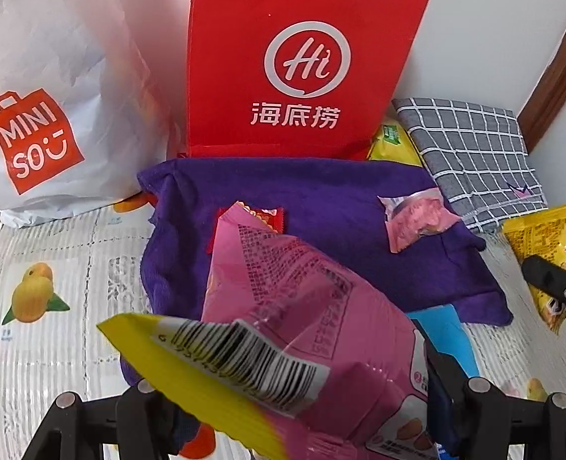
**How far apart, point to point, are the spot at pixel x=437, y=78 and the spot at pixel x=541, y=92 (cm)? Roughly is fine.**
Approx. 31 centimeters.

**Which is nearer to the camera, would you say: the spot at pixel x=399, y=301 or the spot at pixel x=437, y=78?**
The spot at pixel x=399, y=301.

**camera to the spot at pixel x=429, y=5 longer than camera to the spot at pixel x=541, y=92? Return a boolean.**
False

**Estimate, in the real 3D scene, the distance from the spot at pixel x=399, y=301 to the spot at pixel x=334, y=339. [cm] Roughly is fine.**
Approx. 23 centimeters.

